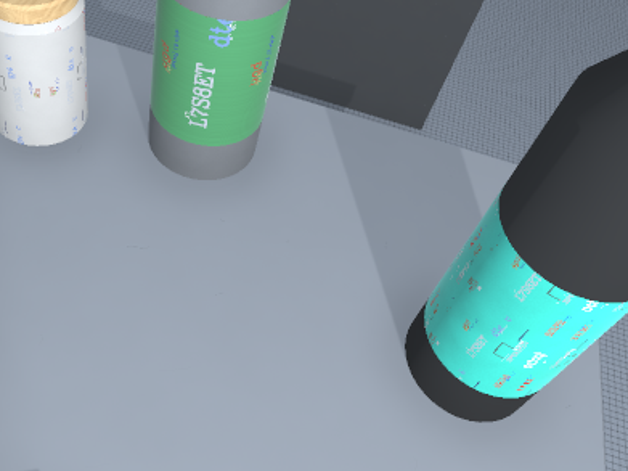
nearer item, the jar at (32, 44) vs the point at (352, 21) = the jar at (32, 44)
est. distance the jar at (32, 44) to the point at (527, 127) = 154 cm
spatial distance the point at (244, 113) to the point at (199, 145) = 4 cm
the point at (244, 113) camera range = 51 cm
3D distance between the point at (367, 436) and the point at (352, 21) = 121 cm
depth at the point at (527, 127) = 182 cm
